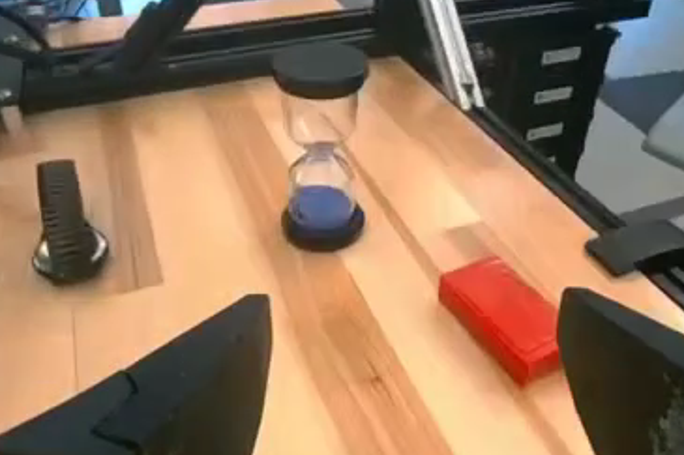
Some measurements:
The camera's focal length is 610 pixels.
(1) For a person standing opposite the camera and facing it, which side of the red block located at (501, 317) is the blue-sand timer on from their point of view, right or left?
Solution: right
(2) Going to the red block located at (501, 317) after the blue-sand timer, would the gripper head left or right?
Solution: right
(3) If objects in the photo were listed from top to bottom, which of the red block located at (501, 317) or the blue-sand timer would come earlier?
Solution: the blue-sand timer
